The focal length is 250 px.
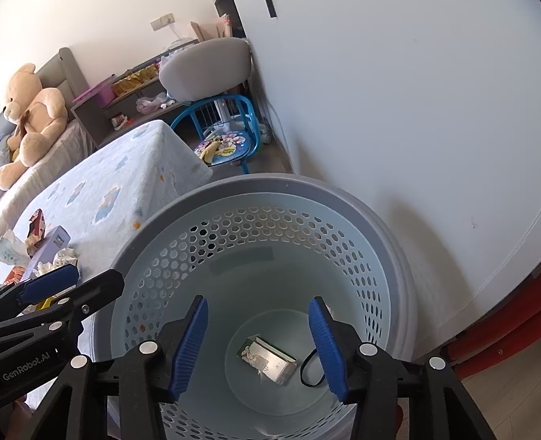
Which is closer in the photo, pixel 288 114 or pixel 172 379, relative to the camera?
pixel 172 379

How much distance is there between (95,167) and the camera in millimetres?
496

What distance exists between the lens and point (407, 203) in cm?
23.2

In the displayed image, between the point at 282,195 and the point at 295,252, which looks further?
the point at 295,252

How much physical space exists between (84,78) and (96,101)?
1.720 feet

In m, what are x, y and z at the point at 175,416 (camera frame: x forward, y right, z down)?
(0.152, -0.082, 0.171)

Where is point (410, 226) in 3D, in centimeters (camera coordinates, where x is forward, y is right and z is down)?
(23.7, 15.3, 0.4)

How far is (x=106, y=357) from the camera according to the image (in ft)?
0.475

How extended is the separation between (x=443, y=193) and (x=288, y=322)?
0.312 m

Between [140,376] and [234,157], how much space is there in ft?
2.765

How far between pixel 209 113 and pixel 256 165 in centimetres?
37.6

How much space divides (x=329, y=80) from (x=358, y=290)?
285mm

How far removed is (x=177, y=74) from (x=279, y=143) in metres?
0.513

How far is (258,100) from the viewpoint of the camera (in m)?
1.101

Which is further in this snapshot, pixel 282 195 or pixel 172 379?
pixel 282 195

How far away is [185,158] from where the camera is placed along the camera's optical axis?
23.18 inches

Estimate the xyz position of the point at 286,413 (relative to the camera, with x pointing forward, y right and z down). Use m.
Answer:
(0.277, 0.028, 0.280)

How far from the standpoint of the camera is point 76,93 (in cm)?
122.7

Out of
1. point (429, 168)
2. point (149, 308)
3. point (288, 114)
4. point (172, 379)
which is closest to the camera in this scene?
point (172, 379)

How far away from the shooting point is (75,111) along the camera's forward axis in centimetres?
95.9

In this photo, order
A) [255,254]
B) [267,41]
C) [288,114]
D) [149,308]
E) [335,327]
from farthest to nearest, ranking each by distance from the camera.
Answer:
[288,114]
[267,41]
[255,254]
[149,308]
[335,327]

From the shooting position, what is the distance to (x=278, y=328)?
379 millimetres

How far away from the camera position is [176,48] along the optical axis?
0.939 m
